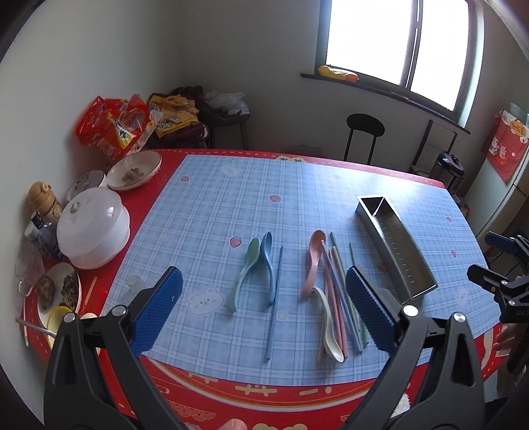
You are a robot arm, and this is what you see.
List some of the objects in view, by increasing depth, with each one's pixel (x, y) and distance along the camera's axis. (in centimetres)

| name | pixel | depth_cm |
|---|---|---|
| chopstick | [358, 346] | 26.2 |
| white spoon | [331, 345] | 26.2 |
| chopstick | [330, 287] | 34.5 |
| metal utensil tray | [412, 278] | 35.4 |
| green spoon | [253, 254] | 38.6 |
| blue spoon | [266, 243] | 39.5 |
| pink spoon | [315, 245] | 40.2 |
| red plastic bag | [115, 126] | 46.5 |
| white bowl | [134, 170] | 55.4 |
| black chair | [368, 124] | 102.6 |

